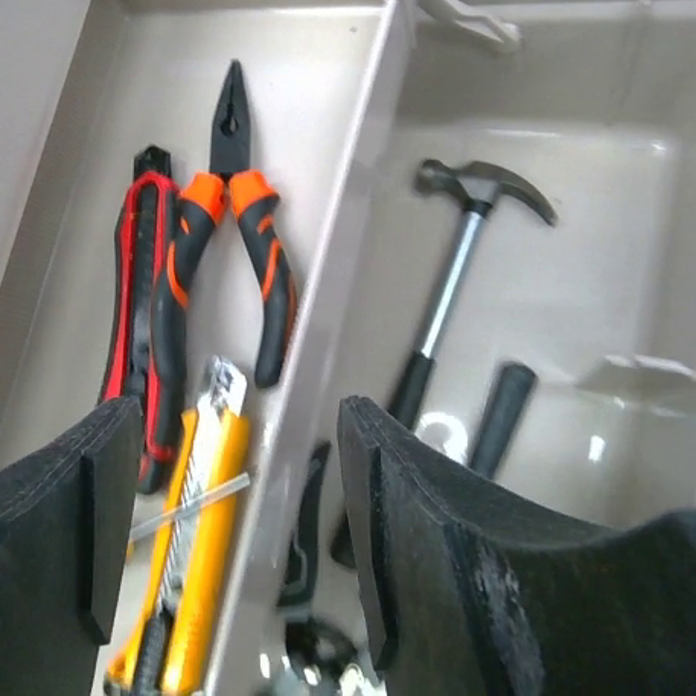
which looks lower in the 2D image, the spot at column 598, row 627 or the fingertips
The spot at column 598, row 627.
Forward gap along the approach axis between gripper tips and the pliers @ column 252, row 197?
126 mm.
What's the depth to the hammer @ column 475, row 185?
345 mm.
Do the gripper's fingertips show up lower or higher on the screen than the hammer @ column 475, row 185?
Lower.
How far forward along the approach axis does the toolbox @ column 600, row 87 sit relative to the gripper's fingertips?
214 mm.
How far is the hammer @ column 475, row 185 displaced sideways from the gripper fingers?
130 mm right.
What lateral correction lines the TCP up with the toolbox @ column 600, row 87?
183 mm right.
